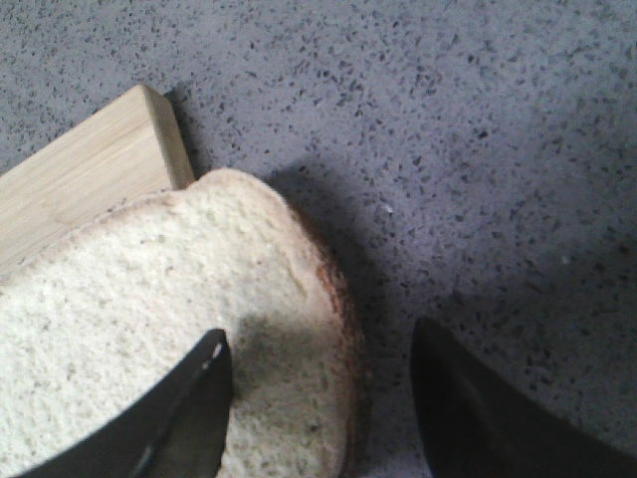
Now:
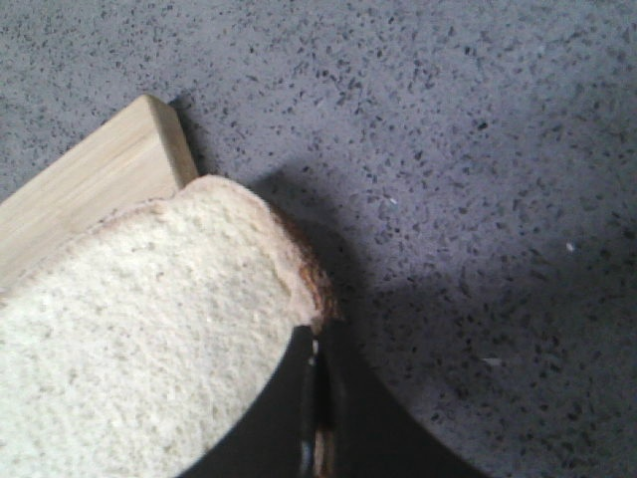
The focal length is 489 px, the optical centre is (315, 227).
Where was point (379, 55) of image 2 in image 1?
[382, 58]
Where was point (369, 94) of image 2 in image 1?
[370, 96]
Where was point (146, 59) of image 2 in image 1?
[143, 49]
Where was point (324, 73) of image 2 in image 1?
[326, 73]
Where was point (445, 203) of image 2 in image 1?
[442, 210]
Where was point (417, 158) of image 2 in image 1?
[416, 164]
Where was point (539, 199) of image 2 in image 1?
[536, 210]
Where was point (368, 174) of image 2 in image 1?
[365, 177]
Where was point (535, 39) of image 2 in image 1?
[539, 51]
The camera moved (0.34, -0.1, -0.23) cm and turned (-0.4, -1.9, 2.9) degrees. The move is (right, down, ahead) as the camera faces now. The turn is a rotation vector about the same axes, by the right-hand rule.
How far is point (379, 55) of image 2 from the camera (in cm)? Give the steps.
Same point in image 1: (382, 58)
Lens distortion: small
With the camera's turn undone = (382, 58) rotated by (0.4, 1.9, -2.9) degrees = (390, 50)
Parallax in x = 390 - 379 = 11 px
Pixels from centre = 390 - 315 = 75 px
Depth = (focal length * move right - pixels from centre * move ahead) / parallax = (489 * 0.34 - 75 * (-0.23)) / 11 = (166.26 - (-17.25)) / 11 = 183.51 / 11 = 16.7 cm
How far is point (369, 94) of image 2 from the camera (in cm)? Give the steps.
Same point in image 1: (370, 96)
Lens distortion: small
With the camera's turn undone = (370, 96) rotated by (0.4, 1.9, -2.9) degrees = (380, 89)
Parallax in x = 380 - 369 = 11 px
Pixels from centre = 380 - 315 = 65 px
Depth = (focal length * move right - pixels from centre * move ahead) / parallax = (489 * 0.34 - 65 * (-0.23)) / 11 = (166.26 - (-14.95)) / 11 = 181.21 / 11 = 16.5 cm
